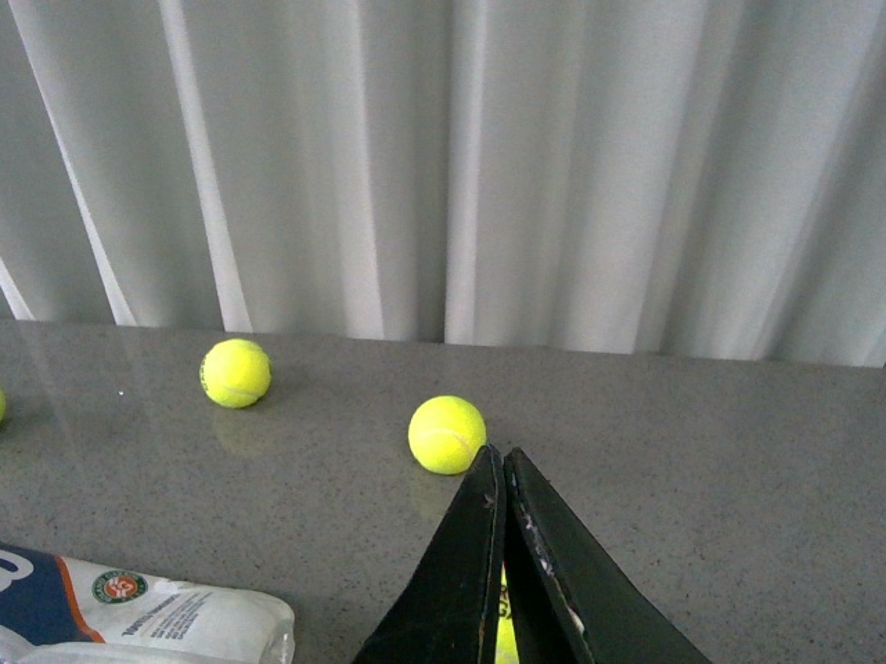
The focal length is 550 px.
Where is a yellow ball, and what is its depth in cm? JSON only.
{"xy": [447, 429], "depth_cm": 45.8}
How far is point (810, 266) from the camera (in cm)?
63.3
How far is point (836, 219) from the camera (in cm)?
60.1
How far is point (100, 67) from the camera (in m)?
0.54
